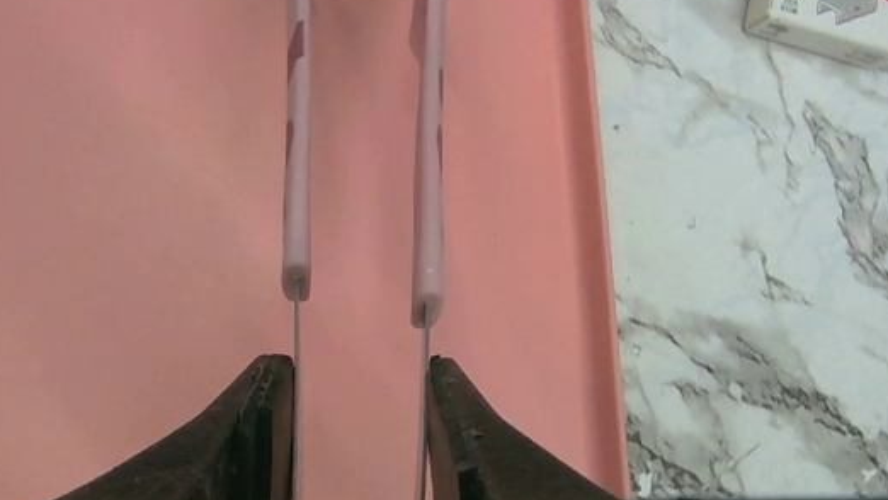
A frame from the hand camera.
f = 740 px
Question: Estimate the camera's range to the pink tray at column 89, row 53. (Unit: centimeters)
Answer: 23.8 centimeters

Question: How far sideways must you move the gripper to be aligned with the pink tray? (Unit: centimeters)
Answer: Left: 9.1 centimeters

